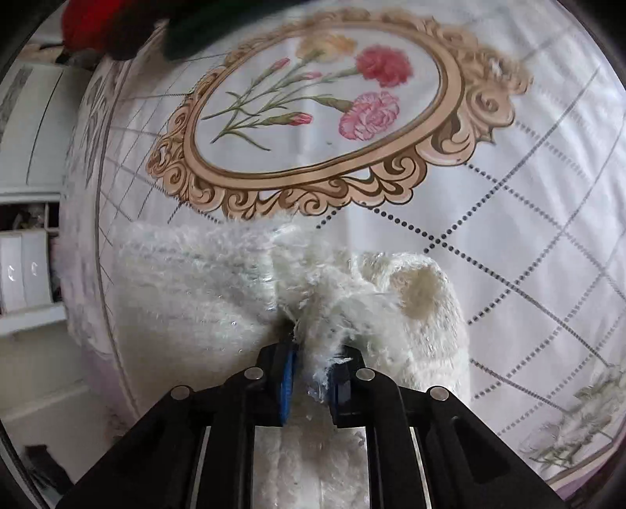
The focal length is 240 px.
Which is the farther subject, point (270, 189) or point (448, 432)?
point (270, 189)

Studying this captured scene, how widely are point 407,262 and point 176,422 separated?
13.0 centimetres

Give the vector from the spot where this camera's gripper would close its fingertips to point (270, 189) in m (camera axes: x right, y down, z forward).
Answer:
(-0.033, -0.095, 0.045)

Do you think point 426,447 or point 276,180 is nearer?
point 426,447

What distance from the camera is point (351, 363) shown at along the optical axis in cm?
9.1

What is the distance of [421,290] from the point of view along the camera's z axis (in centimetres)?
12.3

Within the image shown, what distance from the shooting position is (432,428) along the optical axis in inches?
2.10

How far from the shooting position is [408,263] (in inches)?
5.01

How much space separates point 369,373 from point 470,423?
1.62 inches

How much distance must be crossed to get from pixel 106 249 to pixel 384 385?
0.422m

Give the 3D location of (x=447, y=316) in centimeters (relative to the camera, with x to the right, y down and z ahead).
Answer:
(7.5, 2.8, 11.7)

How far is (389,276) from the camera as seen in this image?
0.128m

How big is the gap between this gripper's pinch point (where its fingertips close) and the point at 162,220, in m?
0.202

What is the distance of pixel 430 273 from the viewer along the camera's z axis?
0.404ft

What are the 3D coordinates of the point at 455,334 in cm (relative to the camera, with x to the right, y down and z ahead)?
(8.1, 3.9, 11.6)

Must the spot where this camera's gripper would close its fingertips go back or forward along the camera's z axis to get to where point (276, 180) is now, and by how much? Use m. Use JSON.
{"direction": "forward", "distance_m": 0.043}

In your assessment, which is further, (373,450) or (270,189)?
(270,189)

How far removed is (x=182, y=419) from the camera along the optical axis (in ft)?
0.177

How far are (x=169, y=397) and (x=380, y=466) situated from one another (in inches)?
2.68

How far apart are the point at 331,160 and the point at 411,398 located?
15.5 centimetres

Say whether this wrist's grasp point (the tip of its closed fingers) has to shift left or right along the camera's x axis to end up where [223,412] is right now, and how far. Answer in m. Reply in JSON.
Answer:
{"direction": "left", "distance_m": 0.028}

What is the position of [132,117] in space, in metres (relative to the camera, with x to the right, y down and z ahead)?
(-0.304, -0.254, 0.258)

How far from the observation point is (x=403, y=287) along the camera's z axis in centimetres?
12.6

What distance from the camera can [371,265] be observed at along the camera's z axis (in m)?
0.131
